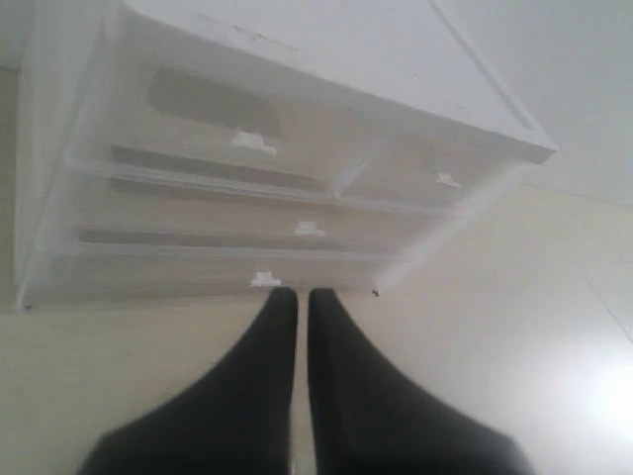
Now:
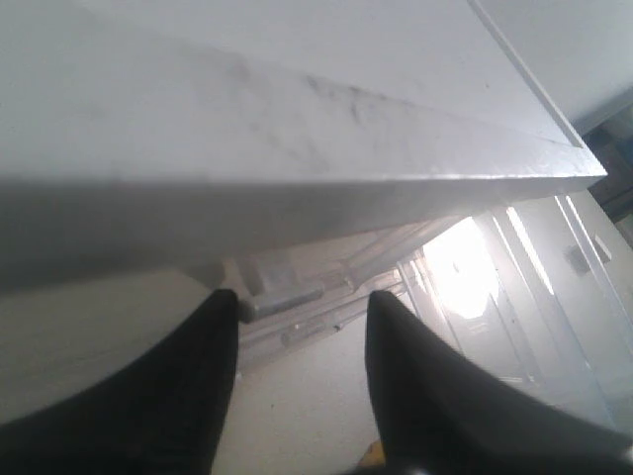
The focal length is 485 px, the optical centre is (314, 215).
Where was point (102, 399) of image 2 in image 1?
on the gripper
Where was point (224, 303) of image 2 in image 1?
on the gripper
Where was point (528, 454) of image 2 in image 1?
on the gripper
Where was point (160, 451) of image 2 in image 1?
on the gripper
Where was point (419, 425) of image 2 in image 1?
on the gripper
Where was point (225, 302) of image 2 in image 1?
on the gripper
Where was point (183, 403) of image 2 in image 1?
on the gripper
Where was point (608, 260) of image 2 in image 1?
out of view
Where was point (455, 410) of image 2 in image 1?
on the gripper
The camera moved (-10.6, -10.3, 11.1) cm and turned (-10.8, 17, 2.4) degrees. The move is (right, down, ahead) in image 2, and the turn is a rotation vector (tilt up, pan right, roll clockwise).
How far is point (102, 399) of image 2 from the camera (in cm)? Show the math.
Match in image 1: it moves with the camera, so can't triangulate
Depth by eye ≈ 6.7 cm
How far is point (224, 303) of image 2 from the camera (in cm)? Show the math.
Match in image 1: it moves with the camera, so can't triangulate
Depth by eye ≈ 10.5 cm
